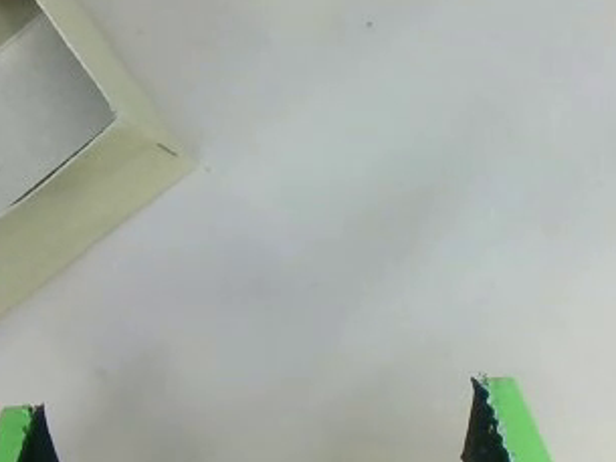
Tell me the distance from the viewpoint to the surface at [528, 440]. Report lengths in centimetres. Roughly is fine. -> 11
I want to know how far the surface at [162, 172] is from the surface at [528, 440]. Report lengths in centimetres. Roughly is fine. -> 15
Distance of the surface at [586, 390] relative to the surface at [602, 105] (centimetres)? Roughly is fine. -> 10
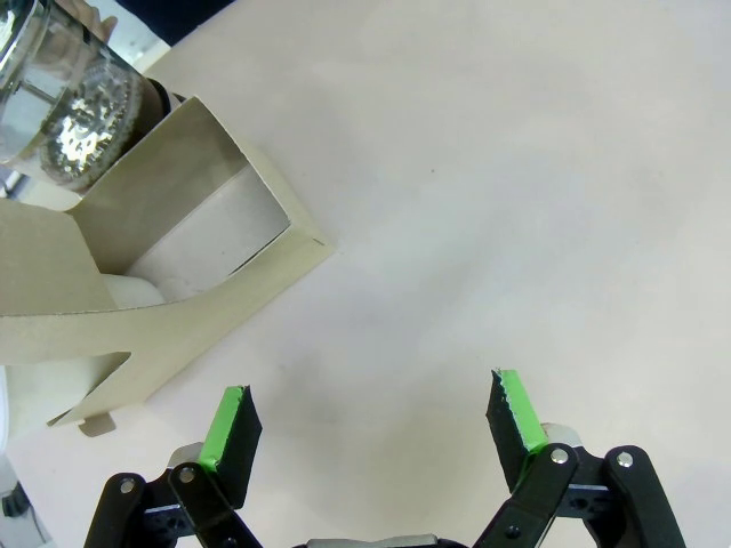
Tell me the distance from the viewpoint to the tan carrier @ [173, 263]. Report lengths in centimetres. Roughly is fine. -> 26
I want to know how far the tan carrier @ [173, 263] is from the surface at [692, 88]. Report lengths in centimetres. Roughly is fine. -> 41
Distance of the surface at [122, 234] relative to the surface at [142, 191] (centimetres)? Roughly is fine. -> 4
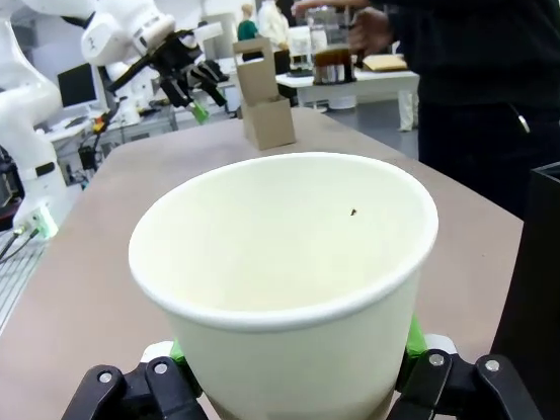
Tell me the distance from the viewpoint to the surface at [59, 290]. Report lengths in centimetres. Roughly is fine. -> 37
I want to know how far the surface at [23, 264] is from the surface at [458, 236]. Report lengths in centimetres. Roughly is fine. -> 89
Distance of the surface at [430, 191] relative to the surface at [465, 279] (centimetres)? Roughly is fine. -> 19
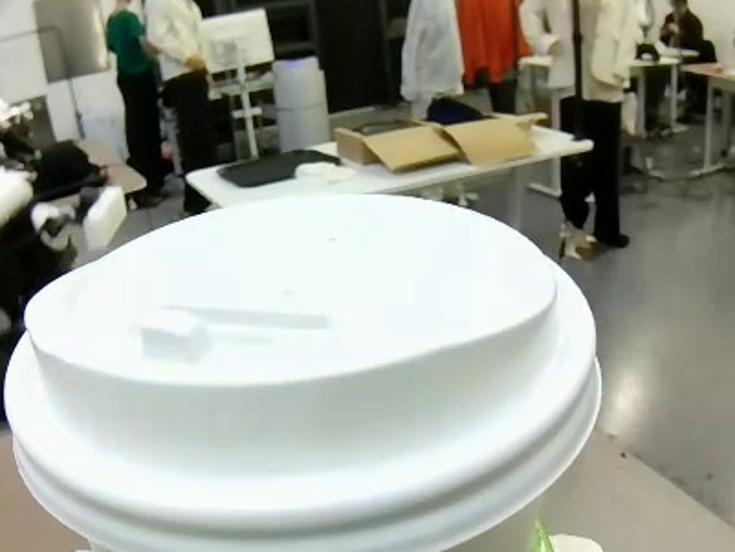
Tell me the distance from the viewpoint to the surface at [460, 134]. Report lengths in centimetres. Roughly is fine. -> 190
I want to know how far the surface at [622, 204] is from the surface at [636, 164]. Report lengths in centimetres. Roughly is fine. -> 92
Distance of the surface at [96, 114] relative to the surface at [257, 52] (centimetres)? Roughly is fine. -> 185
